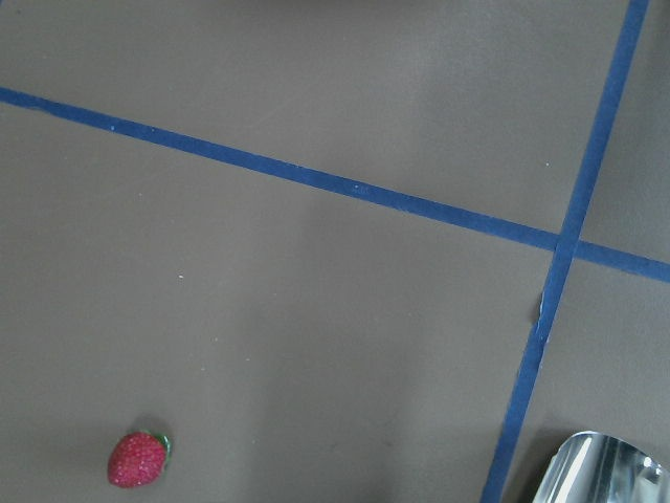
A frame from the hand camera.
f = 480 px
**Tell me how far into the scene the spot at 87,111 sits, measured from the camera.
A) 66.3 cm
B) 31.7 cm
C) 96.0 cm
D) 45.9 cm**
B

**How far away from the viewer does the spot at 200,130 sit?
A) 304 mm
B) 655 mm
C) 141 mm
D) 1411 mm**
A

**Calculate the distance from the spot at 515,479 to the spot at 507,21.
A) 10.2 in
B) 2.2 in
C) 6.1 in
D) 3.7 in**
A

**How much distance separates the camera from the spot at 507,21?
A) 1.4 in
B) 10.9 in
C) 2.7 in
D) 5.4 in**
B

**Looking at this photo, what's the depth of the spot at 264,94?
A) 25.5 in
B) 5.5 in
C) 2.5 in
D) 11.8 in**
D

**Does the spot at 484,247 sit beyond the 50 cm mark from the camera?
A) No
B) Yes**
A

